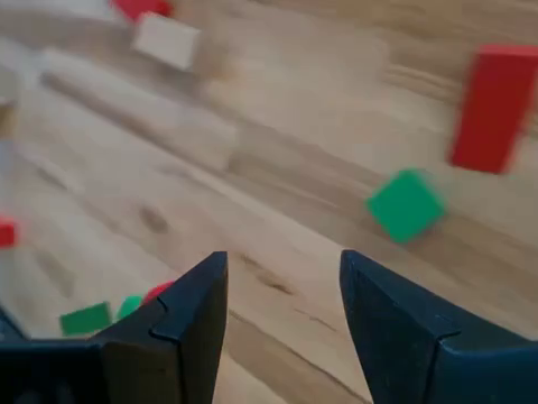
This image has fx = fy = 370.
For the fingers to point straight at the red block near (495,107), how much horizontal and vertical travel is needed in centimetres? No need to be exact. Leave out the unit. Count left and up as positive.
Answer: -11, 4
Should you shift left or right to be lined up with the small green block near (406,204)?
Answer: right
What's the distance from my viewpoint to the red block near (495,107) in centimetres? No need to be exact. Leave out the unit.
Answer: 18
